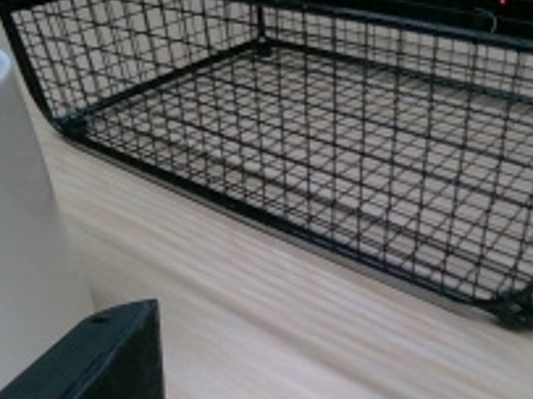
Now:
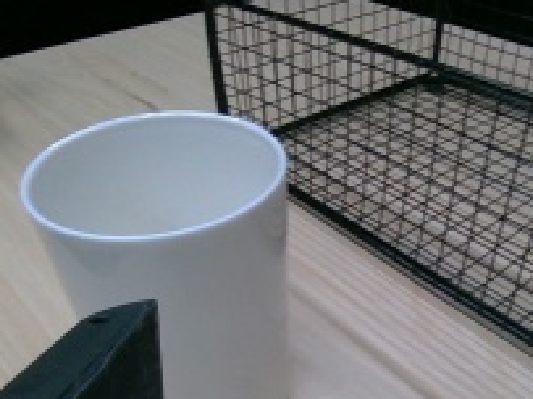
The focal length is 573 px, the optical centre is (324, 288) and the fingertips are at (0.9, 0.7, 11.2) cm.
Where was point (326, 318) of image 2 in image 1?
[142, 261]
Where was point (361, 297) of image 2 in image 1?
[178, 238]
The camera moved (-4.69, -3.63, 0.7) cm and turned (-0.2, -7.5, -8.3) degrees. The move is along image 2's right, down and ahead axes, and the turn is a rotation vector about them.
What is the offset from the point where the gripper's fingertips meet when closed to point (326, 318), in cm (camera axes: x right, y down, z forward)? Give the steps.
Match in image 1: (142, 261)
Lens distortion: small
With the camera's turn undone = (142, 261) rotated by (0.2, 7.5, 8.3) degrees = (227, 240)
Parallax in x = 227 - 326 = -99 px
Pixels from centre = 227 - 324 = -97 px
Depth = (focal length * move right - pixels from centre * move ahead) / parallax = (573 * (-4.69) - (-97) * 0.7) / (-99) = (-2687.37 - (-67.9)) / (-99) = -2619.47 / (-99) = 26.5 cm
Right of the camera = (x - centre x) * depth / focal length = (326 - 324) * 26.5 / 573 = 0.1 cm
Down from the camera = (y - centre y) * depth / focal length = (318 - 288) * 26.5 / 573 = 1.4 cm
Offset = (right, down, depth) - fingertips = (0.1, 1.4, 26.5) - (0.9, 0.7, 11.2) = (-0.8, 0.7, 15.3) cm
If I closed now, would that point be between the fingertips? no
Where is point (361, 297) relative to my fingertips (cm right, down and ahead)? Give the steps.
Match in image 1: (178, 238)
Lens distortion: small
With the camera's turn undone = (178, 238) rotated by (0.2, 7.5, 8.3) degrees = (264, 222)
Parallax in x = 264 - 361 = -97 px
Pixels from centre = 264 - 324 = -60 px
Depth = (focal length * move right - pixels from centre * move ahead) / parallax = (573 * (-4.69) - (-60) * 0.7) / (-97) = (-2687.37 - (-42)) / (-97) = -2645.37 / (-97) = 27.3 cm
Right of the camera = (x - centre x) * depth / focal length = (361 - 324) * 27.3 / 573 = 1.8 cm
Down from the camera = (y - centre y) * depth / focal length = (297 - 288) * 27.3 / 573 = 0.4 cm
Offset = (right, down, depth) - fingertips = (1.8, 0.4, 27.3) - (0.9, 0.7, 11.2) = (0.9, -0.3, 16.1) cm
If I closed now, would that point be between the fingertips? no
